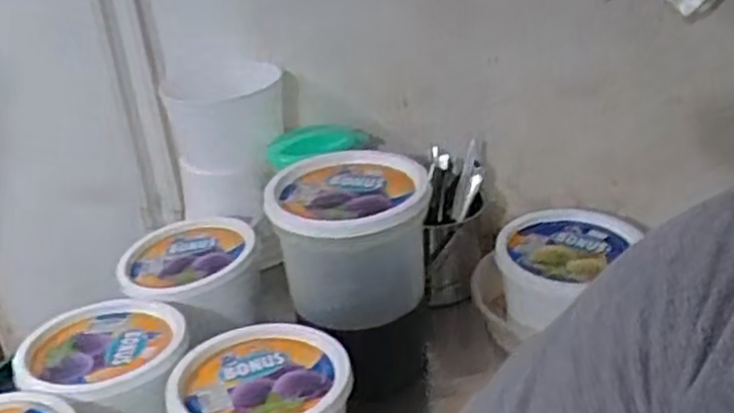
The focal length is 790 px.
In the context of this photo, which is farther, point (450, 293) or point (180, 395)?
point (450, 293)

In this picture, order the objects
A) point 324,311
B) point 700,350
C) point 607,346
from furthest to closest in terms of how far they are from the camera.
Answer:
point 324,311 > point 607,346 > point 700,350

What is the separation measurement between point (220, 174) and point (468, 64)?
1.336ft

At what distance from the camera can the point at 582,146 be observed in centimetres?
110.6

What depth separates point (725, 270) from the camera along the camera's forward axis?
0.754ft

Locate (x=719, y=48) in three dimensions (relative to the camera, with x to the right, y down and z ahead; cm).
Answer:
(43.1, -19.4, 96.1)

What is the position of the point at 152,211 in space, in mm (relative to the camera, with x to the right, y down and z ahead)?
(-427, 9, 1561)

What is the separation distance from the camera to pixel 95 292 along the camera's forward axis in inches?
69.73

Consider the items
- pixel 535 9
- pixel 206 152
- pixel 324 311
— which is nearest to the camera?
pixel 324 311

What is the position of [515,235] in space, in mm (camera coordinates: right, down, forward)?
(186, 36, 986)

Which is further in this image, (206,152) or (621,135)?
(206,152)

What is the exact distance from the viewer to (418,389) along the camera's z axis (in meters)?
0.916

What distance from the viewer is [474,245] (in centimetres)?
104.9

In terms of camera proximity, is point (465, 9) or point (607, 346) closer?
point (607, 346)

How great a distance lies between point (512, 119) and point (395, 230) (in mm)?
422

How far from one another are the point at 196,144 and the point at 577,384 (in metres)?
0.947

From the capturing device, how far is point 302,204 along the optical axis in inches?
33.23

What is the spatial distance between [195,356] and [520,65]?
23.72 inches

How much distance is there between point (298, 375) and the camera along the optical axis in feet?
2.550

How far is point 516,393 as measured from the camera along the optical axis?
281 millimetres

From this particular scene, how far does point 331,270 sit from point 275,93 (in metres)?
0.472

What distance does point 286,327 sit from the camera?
83.8 cm

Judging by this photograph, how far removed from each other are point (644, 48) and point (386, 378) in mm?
516
